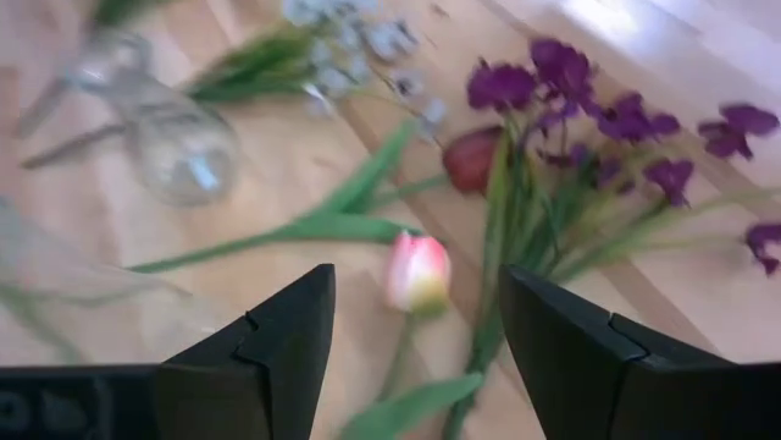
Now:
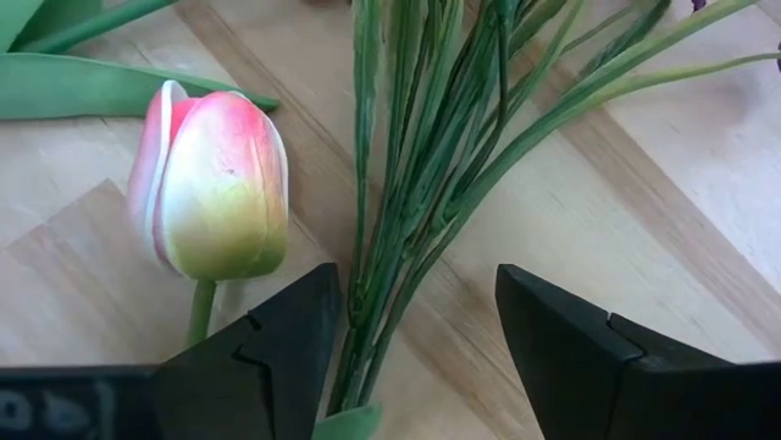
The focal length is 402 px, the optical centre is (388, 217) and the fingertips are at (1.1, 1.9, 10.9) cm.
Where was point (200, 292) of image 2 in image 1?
[406, 320]
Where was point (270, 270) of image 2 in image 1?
[438, 317]
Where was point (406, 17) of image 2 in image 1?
[511, 207]
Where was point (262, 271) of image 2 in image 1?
[435, 316]
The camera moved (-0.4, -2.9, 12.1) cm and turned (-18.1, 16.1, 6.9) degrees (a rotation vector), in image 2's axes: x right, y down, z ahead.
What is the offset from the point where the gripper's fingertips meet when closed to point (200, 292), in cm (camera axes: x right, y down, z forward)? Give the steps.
In image 1: (406, 320)
Lens distortion: small
Without the rotation = (406, 320) rotated by (18.1, -16.1, -6.9) degrees = (296, 195)
Disparity in y = 195 − 292 = -97 px
Pixels from centre = 195 − 217 = -22 px
Depth = (focal length × move down − pixels from centre × move ahead) ÷ disparity = (402 × (-2.9) − (-22) × 12.1) ÷ (-97) = (-1165.8 − (-266.2)) ÷ (-97) = -899.6 ÷ (-97) = 9.3 cm
Right of the camera = (x − centre x) × depth ÷ focal length = (200 − 388) × 9.3 ÷ 402 = -4.3 cm
Down from the camera = (y − centre y) × depth ÷ focal length = (292 − 217) × 9.3 ÷ 402 = 1.7 cm
Offset = (right, down, depth) − fingertips = (-4.3, 1.7, 9.3) − (1.1, 1.9, 10.9) = (-5.4, -0.2, -1.6) cm
If I closed now, would that point be between the fingertips? no
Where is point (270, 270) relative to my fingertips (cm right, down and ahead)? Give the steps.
In image 1: (438, 317)
Lens distortion: small
Without the rotation = (438, 317) rotated by (18.1, -16.1, -6.9) degrees = (328, 188)
Disparity in y = 188 − 270 = -82 px
Pixels from centre = 188 − 217 = -29 px
Depth = (focal length × move down − pixels from centre × move ahead) ÷ disparity = (402 × (-2.9) − (-29) × 12.1) ÷ (-82) = (-1165.8 − (-350.9)) ÷ (-82) = -814.9 ÷ (-82) = 9.9 cm
Right of the camera = (x − centre x) × depth ÷ focal length = (270 − 388) × 9.9 ÷ 402 = -2.9 cm
Down from the camera = (y − centre y) × depth ÷ focal length = (270 − 217) × 9.9 ÷ 402 = 1.3 cm
Offset = (right, down, depth) − fingertips = (-2.9, 1.3, 9.9) − (1.1, 1.9, 10.9) = (-4.0, -0.6, -1.0) cm
If I closed now, would that point be between the fingertips? maybe
